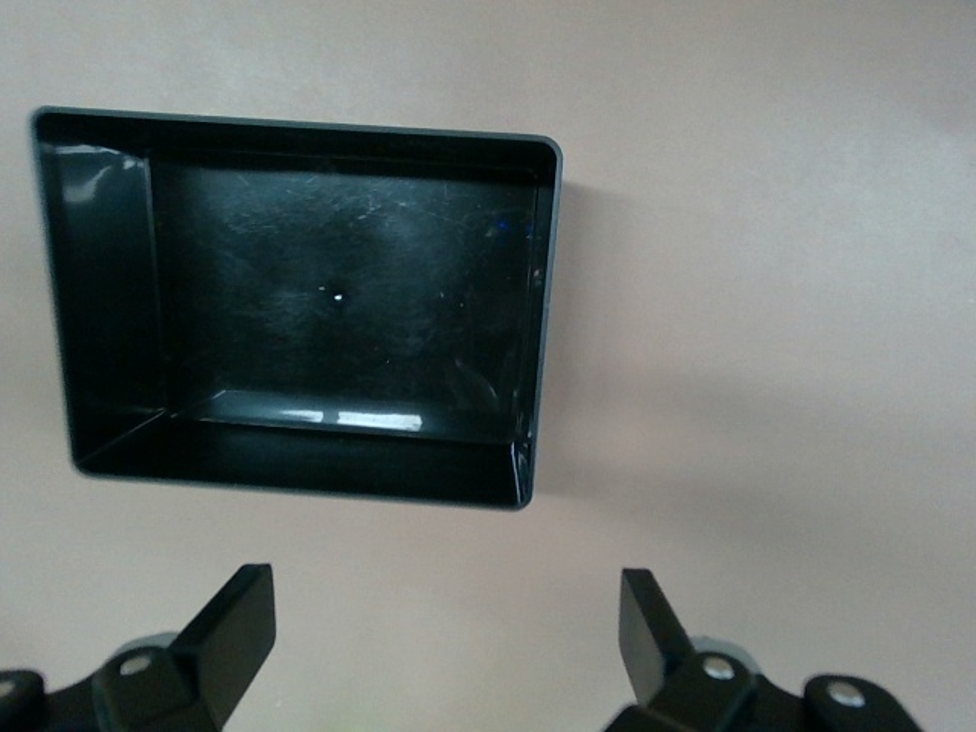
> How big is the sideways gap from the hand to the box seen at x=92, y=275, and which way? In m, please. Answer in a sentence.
It comes to 0.268 metres to the left.
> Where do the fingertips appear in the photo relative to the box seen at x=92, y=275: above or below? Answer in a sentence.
In the photo, the fingertips are below the box seen at x=92, y=275.
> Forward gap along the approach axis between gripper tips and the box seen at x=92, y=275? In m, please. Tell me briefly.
Looks like 0.263 metres.
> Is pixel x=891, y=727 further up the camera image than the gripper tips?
No.
